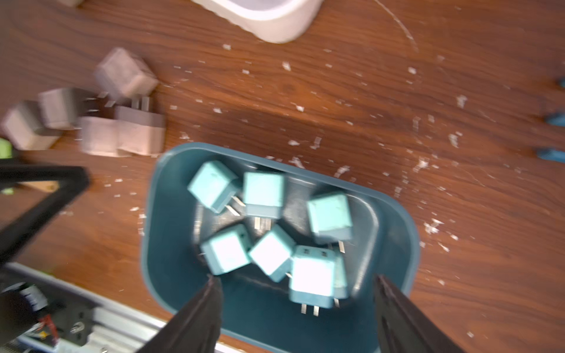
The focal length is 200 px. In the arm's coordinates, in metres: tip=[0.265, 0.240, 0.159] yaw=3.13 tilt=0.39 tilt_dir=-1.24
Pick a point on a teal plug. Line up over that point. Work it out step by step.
Teal plug: pixel (226, 248)
Going straight down, the gripper lands at: (307, 212)
Offset right in the picture ≈ -0.089 m
Offset up in the picture ≈ -0.035 m
Picture right, in the arm's axes = (cos(yaw), sin(yaw)) = (cos(3.13), sin(3.13)) = (-1.000, 0.012)
Picture up, in the arm's axes = (-sin(yaw), cos(yaw)) = (-0.012, -1.000)
Move = offset right × picture right + offset up × picture up = -0.089 × (-1.000, 0.012) + (-0.035) × (-0.012, -1.000) = (0.089, 0.034) m
Goal = tip + move = (0.265, 0.240) + (0.089, 0.034) = (0.354, 0.274) m
Length of the move = √(0.089² + 0.034²) = 0.095 m
Lined up to begin with (within 0.02 m)? 0.095 ≥ 0.02, so no
